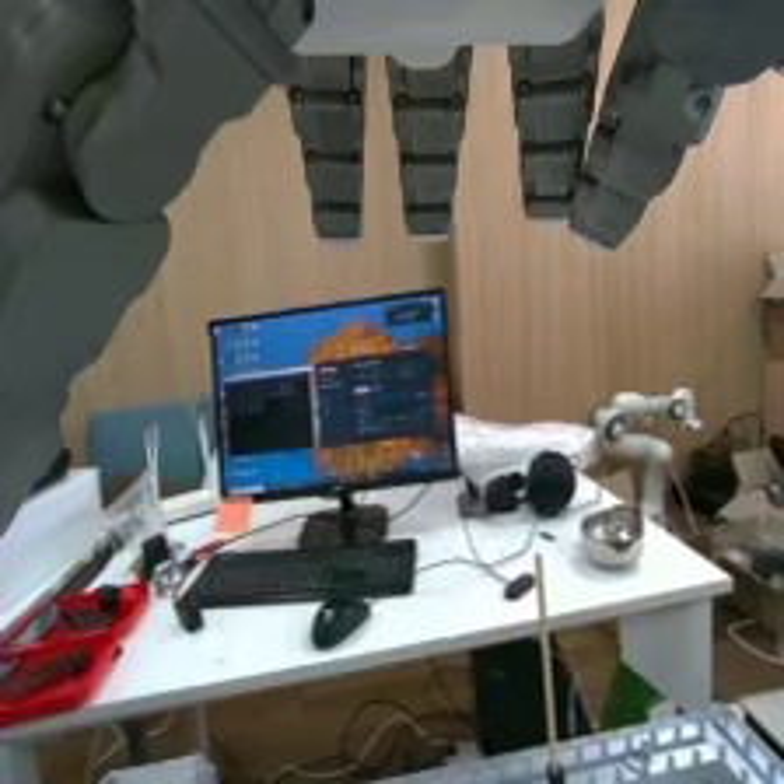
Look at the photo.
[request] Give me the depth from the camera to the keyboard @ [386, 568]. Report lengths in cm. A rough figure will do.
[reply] 92 cm
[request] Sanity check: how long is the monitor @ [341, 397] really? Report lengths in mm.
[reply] 533 mm
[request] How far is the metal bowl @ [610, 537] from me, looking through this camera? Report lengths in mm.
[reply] 854 mm
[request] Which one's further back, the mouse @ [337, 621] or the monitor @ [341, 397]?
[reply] the monitor
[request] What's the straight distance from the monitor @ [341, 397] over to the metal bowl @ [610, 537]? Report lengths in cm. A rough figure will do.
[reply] 59 cm
